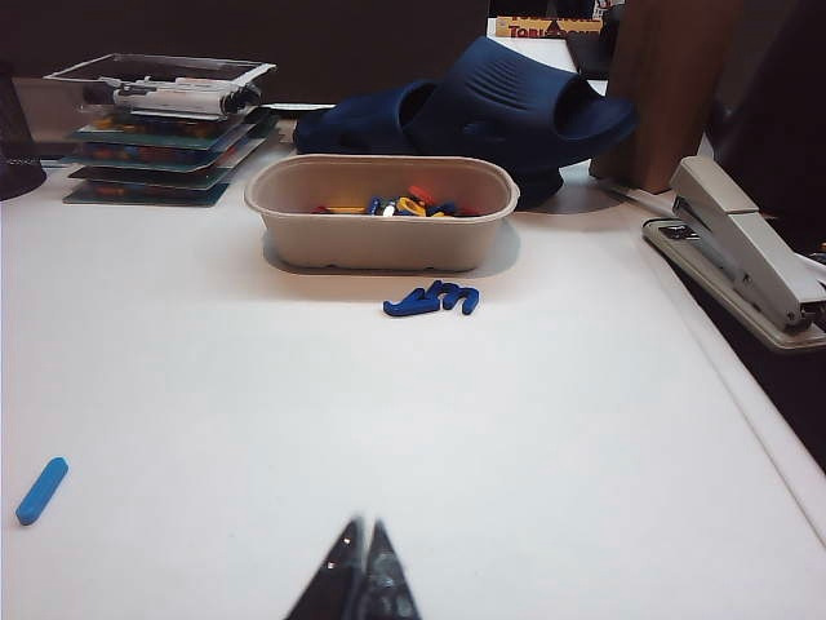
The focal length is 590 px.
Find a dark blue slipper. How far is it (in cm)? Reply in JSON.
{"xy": [491, 106], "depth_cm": 46.5}
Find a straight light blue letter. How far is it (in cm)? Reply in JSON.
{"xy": [41, 488], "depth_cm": 25.2}
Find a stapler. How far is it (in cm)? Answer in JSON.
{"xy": [747, 253], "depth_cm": 36.4}
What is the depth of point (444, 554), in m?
0.23
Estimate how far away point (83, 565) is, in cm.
22.9
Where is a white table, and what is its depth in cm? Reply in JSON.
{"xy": [542, 441], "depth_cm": 28.7}
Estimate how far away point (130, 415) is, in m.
0.30
